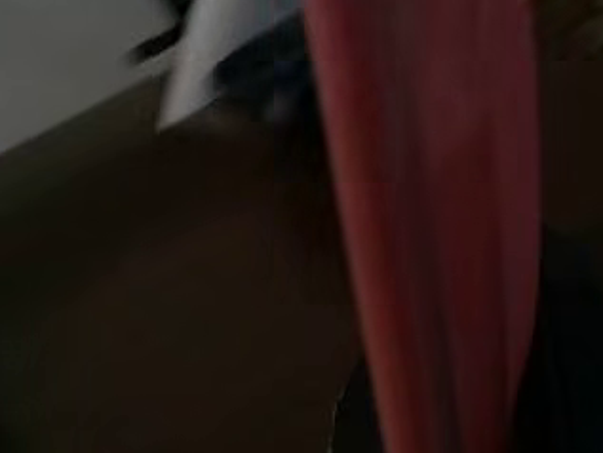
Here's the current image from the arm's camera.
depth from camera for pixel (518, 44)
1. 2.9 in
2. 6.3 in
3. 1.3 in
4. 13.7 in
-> 1
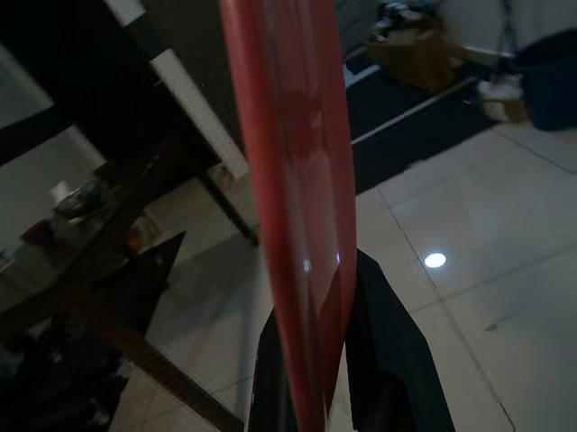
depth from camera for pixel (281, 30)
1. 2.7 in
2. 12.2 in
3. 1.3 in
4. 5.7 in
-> 1
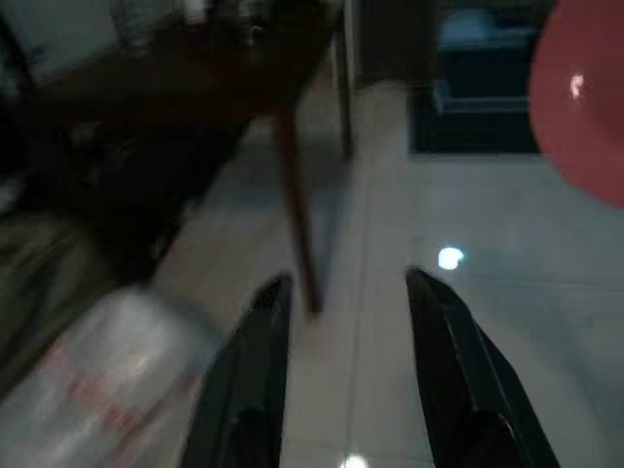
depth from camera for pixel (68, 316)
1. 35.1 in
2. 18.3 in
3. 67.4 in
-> 1
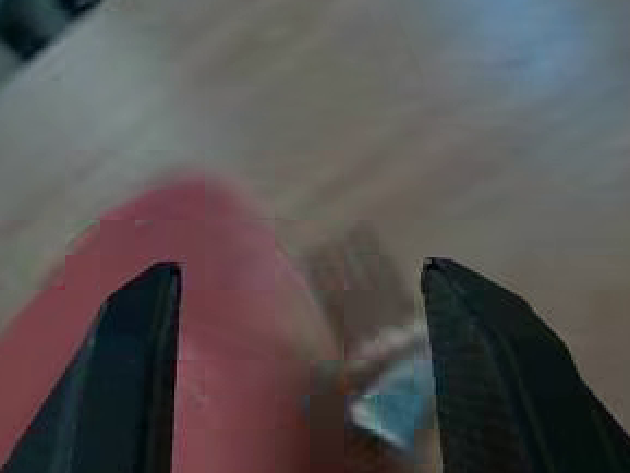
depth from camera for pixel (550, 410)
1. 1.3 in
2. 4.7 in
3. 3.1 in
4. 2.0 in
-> 3
